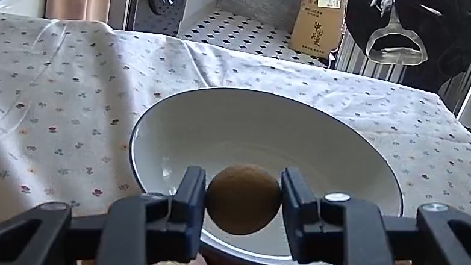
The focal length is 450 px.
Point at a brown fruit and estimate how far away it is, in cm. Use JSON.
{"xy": [243, 200], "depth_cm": 13.2}
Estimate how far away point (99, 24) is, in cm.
55.0
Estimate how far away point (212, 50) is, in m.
0.571
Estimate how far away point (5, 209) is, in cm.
25.3
